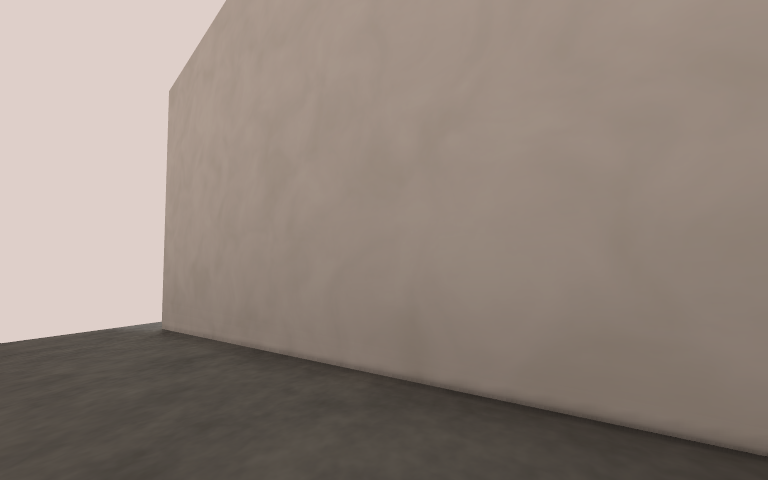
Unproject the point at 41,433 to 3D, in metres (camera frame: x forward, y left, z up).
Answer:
(0.835, 1.021, -0.577)

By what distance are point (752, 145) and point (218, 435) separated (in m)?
1.39

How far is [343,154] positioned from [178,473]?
1198 mm

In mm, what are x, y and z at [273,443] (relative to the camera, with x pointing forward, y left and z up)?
(693, 273, -504)

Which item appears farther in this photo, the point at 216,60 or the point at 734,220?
the point at 216,60

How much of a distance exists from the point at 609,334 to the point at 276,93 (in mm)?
2014

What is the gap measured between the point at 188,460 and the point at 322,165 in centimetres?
119.9

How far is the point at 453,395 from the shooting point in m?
0.89

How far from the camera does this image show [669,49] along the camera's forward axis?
0.64m

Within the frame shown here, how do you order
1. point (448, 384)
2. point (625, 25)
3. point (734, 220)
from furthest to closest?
point (448, 384) → point (625, 25) → point (734, 220)

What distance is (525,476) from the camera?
1.718 feet

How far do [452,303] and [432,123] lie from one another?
0.65 meters

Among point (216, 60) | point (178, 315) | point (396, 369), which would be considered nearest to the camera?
point (396, 369)

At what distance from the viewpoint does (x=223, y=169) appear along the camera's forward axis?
7.369 feet

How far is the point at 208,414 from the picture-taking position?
88.1 centimetres

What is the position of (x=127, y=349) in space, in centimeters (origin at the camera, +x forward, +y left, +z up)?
(204.4, 187.1, -79.9)

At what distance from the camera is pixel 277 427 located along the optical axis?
770mm

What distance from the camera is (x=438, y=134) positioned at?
40.01 inches

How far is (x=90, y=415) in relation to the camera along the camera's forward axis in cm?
93.8

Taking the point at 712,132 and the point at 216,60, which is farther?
the point at 216,60

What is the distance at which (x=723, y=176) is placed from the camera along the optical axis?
58.2cm

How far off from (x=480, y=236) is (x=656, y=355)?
0.49 meters

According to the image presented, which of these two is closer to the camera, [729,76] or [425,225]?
[729,76]
